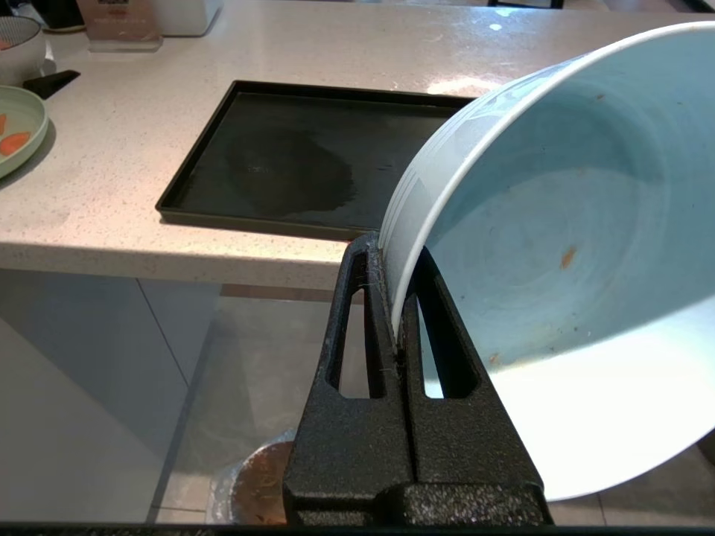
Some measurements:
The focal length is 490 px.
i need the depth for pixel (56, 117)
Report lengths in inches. approx. 22 in
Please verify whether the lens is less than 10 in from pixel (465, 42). no
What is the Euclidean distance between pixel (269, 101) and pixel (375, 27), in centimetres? approx. 29 cm
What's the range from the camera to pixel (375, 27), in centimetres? approx. 76 cm
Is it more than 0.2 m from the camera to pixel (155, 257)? yes
